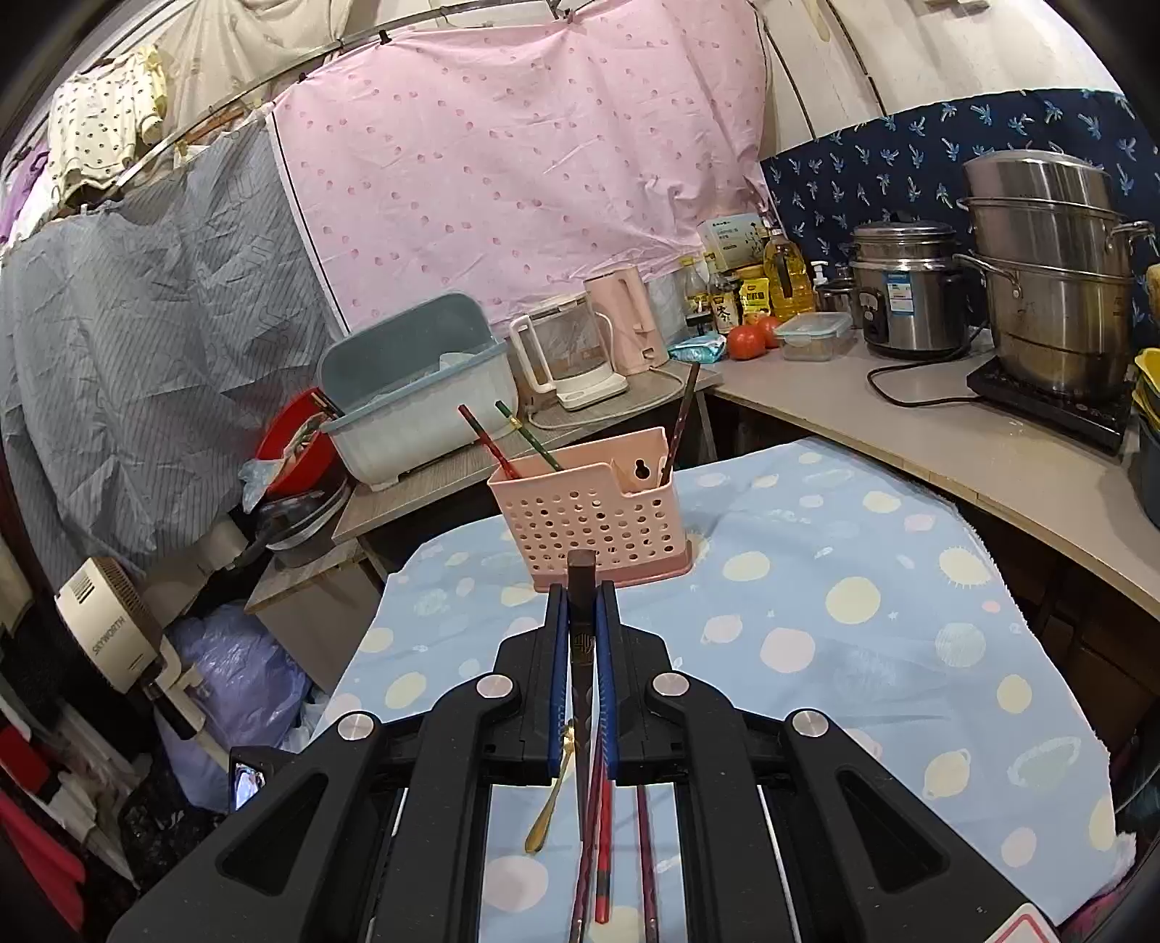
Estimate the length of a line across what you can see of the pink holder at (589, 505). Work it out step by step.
Physical size ≈ 18.1 cm
Edges: (512, 535), (675, 499)
Size in pixels = √((675 - 512)² + (535 - 499)²) = 167 px
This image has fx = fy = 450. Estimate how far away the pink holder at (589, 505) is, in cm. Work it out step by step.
Distance = focal length · physical size / size in pixels = 450 · 18.1 / 167 = 48.8 cm
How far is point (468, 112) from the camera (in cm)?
80.4
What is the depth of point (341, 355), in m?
0.87
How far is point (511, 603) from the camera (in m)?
0.51
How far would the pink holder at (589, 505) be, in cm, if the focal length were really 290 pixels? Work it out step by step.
Distance = focal length · physical size / size in pixels = 290 · 18.1 / 167 = 31.4 cm
